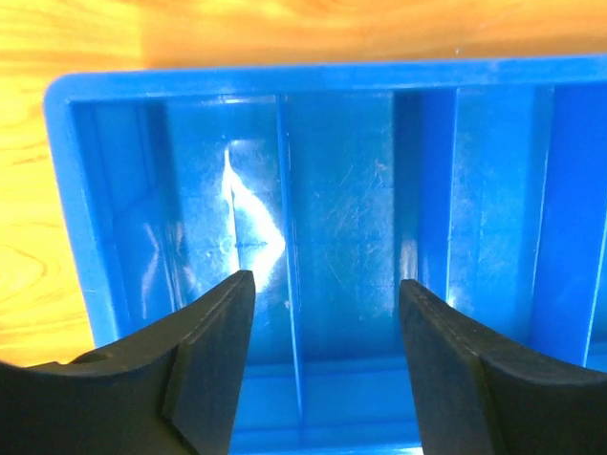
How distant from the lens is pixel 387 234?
0.266 m

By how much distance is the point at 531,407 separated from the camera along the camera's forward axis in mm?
51

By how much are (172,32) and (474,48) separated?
0.573ft

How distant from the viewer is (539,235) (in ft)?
0.868

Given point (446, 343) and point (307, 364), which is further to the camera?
point (307, 364)

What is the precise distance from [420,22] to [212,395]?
0.741 feet

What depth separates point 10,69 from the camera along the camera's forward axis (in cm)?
24.4

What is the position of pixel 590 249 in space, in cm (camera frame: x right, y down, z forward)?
(15.9, 1.2, 21.8)

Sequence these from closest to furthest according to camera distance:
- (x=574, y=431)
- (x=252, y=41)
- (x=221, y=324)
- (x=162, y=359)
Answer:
(x=574, y=431) < (x=162, y=359) < (x=221, y=324) < (x=252, y=41)

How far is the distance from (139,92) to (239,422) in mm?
181

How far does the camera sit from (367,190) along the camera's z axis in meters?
0.259

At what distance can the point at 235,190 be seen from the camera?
0.260 metres

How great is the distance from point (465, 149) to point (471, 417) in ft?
0.686

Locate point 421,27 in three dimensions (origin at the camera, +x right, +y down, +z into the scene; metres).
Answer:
(0.068, -0.116, 0.234)

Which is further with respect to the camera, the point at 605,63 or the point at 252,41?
the point at 252,41

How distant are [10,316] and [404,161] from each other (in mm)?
282

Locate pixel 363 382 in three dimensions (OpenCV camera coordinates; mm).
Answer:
(38, 97, 255)

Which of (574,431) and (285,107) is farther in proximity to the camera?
(285,107)

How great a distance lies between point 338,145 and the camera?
251 millimetres

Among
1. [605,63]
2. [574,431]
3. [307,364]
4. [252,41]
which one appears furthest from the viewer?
[307,364]

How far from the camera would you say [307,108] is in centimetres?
24.4

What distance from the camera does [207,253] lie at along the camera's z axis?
272mm

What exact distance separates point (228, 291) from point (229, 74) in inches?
3.52
